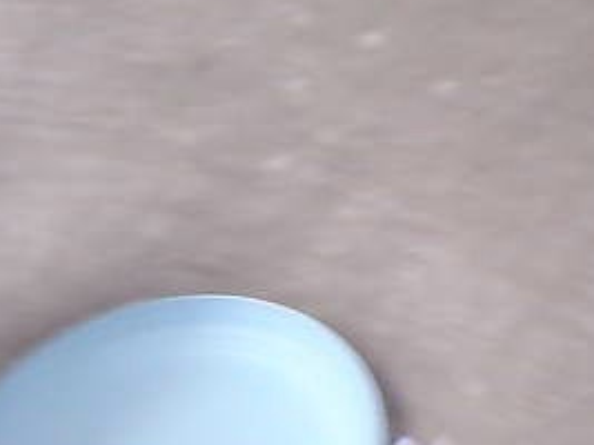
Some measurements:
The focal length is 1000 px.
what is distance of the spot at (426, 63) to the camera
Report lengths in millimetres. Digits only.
694
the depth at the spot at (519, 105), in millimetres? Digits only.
644
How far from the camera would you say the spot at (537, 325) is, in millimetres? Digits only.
508
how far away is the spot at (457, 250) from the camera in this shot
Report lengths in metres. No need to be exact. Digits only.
0.56
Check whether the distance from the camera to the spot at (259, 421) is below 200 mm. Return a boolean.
false
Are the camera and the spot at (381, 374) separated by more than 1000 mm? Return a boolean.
false
